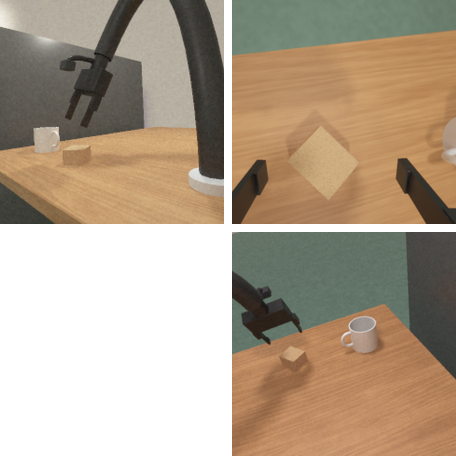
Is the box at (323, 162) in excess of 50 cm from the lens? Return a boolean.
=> false
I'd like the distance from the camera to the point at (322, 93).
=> 24.6 cm
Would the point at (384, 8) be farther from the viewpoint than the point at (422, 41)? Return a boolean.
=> true
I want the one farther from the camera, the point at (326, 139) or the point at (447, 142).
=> the point at (447, 142)
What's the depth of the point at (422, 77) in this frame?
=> 29.2 cm
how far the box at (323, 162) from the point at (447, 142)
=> 20.2 cm
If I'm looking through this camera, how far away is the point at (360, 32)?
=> 116.4 cm
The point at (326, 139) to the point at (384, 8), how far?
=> 134.4 cm
